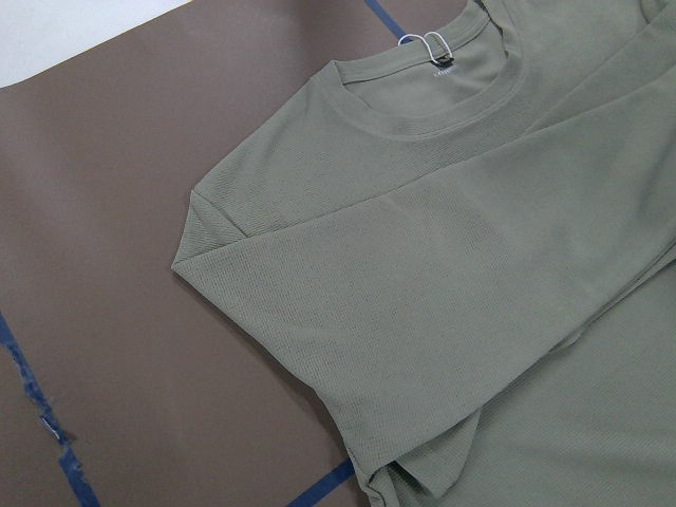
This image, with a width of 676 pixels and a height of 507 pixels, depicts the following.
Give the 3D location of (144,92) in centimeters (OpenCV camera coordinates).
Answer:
(-16.3, -13.7, 41.1)

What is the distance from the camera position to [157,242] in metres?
0.367

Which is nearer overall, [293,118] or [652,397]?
[652,397]

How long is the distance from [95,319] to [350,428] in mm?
192

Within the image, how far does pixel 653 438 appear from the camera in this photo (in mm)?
329

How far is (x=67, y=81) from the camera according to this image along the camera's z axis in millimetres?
410

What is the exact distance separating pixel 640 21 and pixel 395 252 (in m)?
0.348

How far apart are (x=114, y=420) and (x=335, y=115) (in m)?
0.284

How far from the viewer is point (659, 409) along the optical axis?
1.106 ft

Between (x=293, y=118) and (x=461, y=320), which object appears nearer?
(x=461, y=320)

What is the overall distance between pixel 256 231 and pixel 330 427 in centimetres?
15.2

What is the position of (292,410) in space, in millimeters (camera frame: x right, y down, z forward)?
(-31, 104, 332)

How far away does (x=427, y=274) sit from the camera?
14.47 inches

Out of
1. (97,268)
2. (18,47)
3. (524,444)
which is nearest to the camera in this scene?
(524,444)

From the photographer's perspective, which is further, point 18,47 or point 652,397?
point 18,47

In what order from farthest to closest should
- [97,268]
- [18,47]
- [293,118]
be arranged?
1. [18,47]
2. [293,118]
3. [97,268]

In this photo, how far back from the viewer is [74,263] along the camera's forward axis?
0.358 meters

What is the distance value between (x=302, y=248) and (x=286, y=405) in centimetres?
11.3

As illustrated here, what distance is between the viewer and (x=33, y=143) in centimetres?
38.9

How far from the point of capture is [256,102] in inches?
16.29

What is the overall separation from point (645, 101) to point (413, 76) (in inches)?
8.19

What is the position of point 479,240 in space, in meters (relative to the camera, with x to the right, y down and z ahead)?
(0.108, -0.012, 0.378)

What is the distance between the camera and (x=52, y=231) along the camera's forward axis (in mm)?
365
